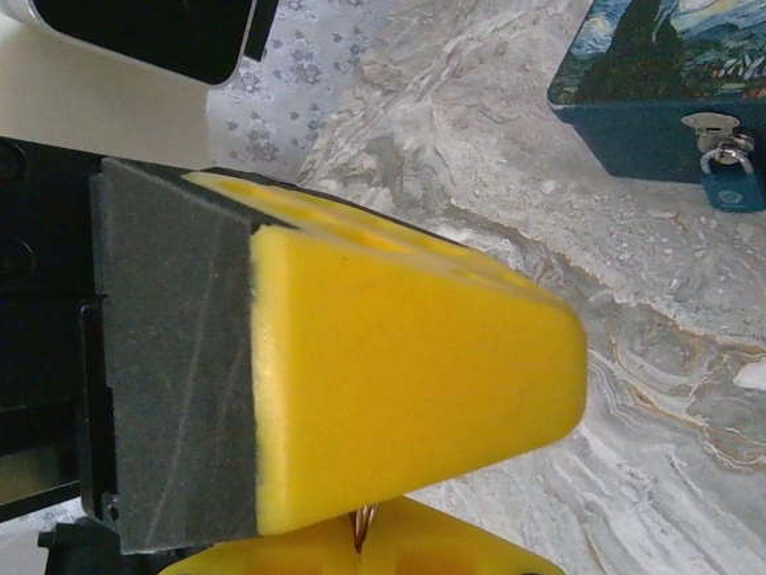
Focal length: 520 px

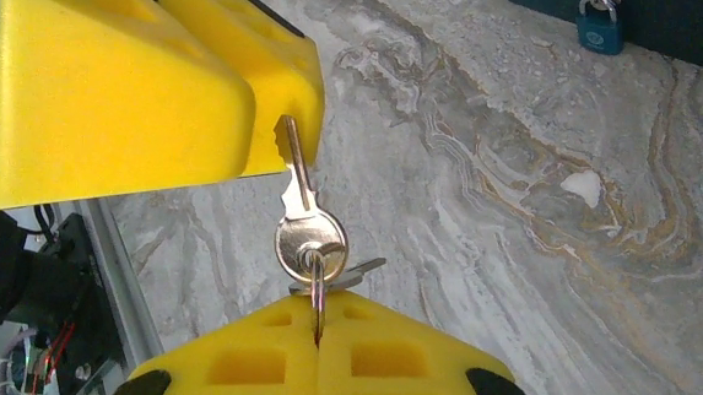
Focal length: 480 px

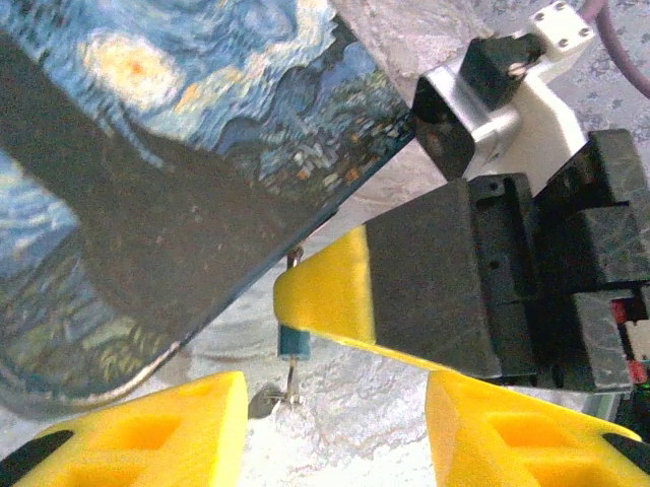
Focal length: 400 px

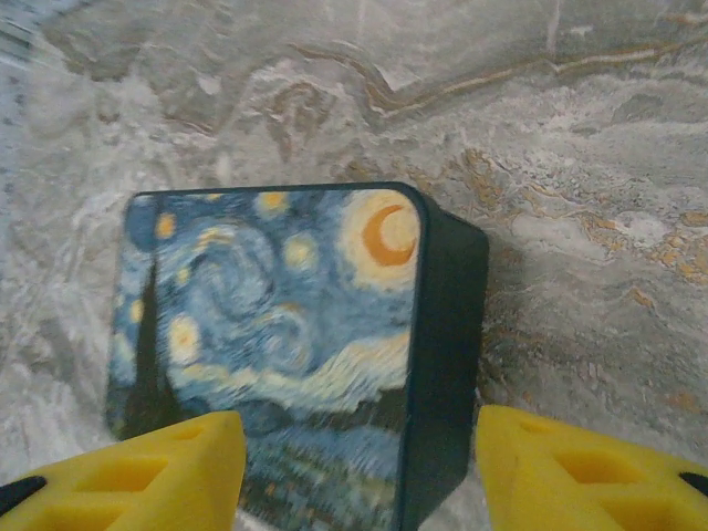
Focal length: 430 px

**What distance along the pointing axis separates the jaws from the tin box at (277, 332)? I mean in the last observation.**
roughly 6.8 centimetres

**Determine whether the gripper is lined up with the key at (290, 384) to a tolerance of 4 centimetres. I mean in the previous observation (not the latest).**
no

